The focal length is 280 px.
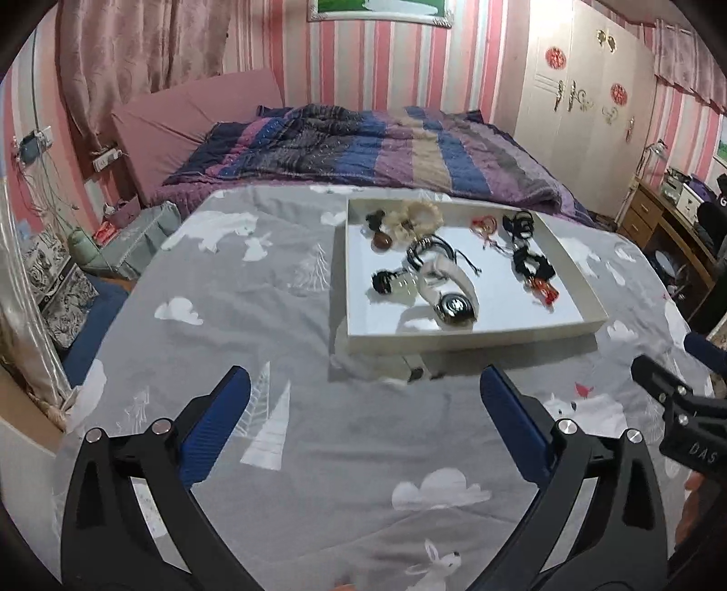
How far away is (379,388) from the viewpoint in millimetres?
237

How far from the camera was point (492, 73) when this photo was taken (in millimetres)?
1911

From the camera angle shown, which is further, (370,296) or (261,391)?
(370,296)

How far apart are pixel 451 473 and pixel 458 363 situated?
0.106 meters

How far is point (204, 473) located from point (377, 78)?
9.762ft

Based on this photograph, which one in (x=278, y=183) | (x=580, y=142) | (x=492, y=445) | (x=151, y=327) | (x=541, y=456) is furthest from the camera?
(x=580, y=142)

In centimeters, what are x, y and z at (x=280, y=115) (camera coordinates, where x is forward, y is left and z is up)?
(171.3, 61.0, 128.5)

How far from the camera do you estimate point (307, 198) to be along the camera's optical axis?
45.4 cm

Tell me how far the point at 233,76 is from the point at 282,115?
64.3cm

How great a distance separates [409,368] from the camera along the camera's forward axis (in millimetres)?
251

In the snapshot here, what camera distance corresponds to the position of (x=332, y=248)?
14.41 inches

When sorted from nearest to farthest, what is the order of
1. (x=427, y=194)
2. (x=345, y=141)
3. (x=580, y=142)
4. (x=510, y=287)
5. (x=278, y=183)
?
(x=510, y=287), (x=427, y=194), (x=278, y=183), (x=345, y=141), (x=580, y=142)

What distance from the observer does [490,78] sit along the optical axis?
195.7cm

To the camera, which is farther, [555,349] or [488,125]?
[488,125]

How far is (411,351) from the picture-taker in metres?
0.259

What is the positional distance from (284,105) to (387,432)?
313.7 centimetres

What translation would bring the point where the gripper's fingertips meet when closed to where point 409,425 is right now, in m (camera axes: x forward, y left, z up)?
(0.082, -0.039, -0.078)

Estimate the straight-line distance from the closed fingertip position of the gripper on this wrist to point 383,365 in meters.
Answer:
0.128

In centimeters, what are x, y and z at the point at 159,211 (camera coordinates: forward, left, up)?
(102.8, 95.9, 37.1)

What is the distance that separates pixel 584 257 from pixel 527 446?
19.08 inches

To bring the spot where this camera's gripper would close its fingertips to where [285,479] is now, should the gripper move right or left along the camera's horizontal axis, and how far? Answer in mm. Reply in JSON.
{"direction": "left", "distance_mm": 60}

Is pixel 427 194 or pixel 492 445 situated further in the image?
pixel 427 194

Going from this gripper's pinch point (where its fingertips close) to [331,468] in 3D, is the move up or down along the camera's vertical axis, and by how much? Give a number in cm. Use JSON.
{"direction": "down", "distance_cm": 10.4}

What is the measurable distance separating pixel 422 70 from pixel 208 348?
289.4cm

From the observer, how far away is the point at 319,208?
431 millimetres

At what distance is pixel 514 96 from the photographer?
172.8 centimetres

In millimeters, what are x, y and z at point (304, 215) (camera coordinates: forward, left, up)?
(418, 91, 115)
